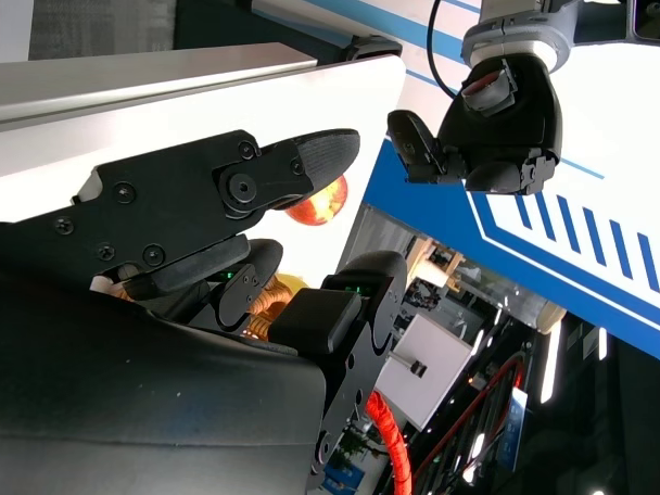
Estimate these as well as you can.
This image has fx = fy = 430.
**Question:** Point (x=544, y=255) is how far from point (x=591, y=491) (meters)?
**Answer:** approximately 2.80 meters

**Question:** Need depth of point (x=269, y=159) from the camera. Measure in meters.
**Answer:** approximately 0.09 meters

**Question:** How far is point (x=591, y=491) from me, looking through this camera (meters)?
**Answer:** approximately 2.96 meters

**Question:** Is point (x=544, y=255) less than 0.5 meters away from where the picture was taken?
**Answer:** no

**Question:** Guess how far point (x=505, y=276) is from the lens. Measure in meters.
**Answer:** approximately 1.19 meters

